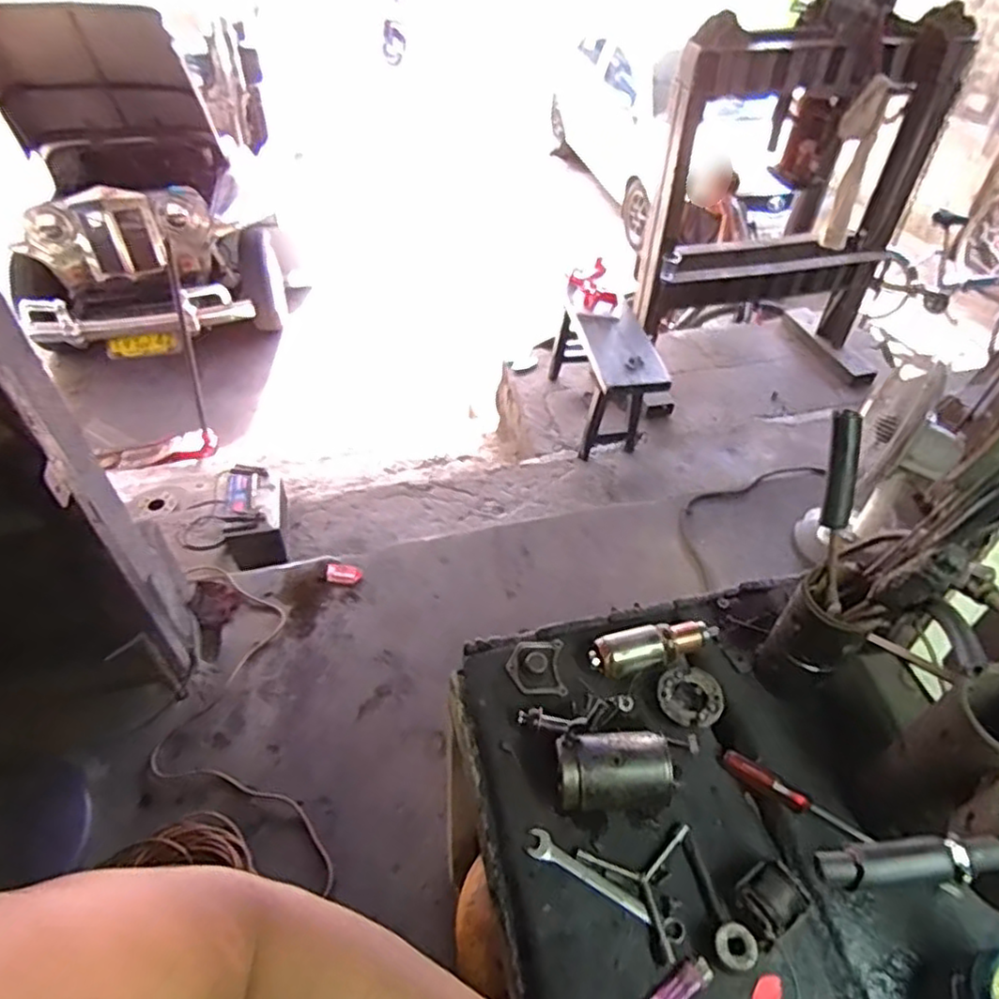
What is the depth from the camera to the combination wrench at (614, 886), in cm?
66.8
